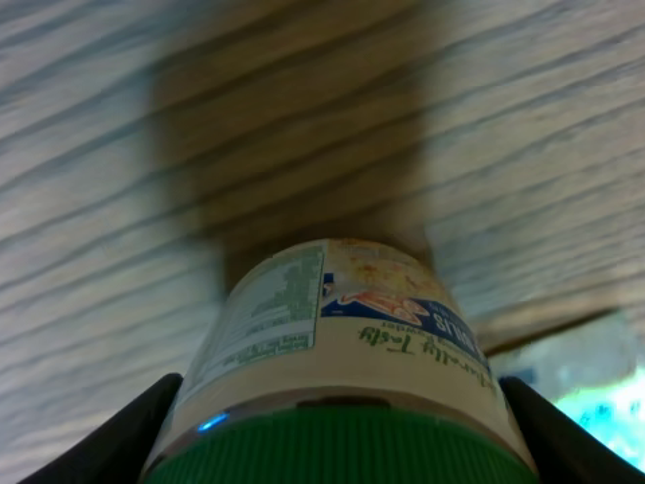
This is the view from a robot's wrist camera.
Q1. Ranking the surface at (273,338) and the surface at (121,139) by distance from the camera, which comes out farther?
A1. The surface at (121,139).

Q2. Ranking the surface at (264,323) and the surface at (53,386) by distance from the camera, which comes out farther?
A2. The surface at (53,386).

Q3. Ranking the surface at (141,352) and the surface at (415,308) by distance from the camera, which comes out farther?
A3. The surface at (141,352).

Q4. what is distance of the surface at (441,237) to the camera
Use meters.
A4. 0.120 m.

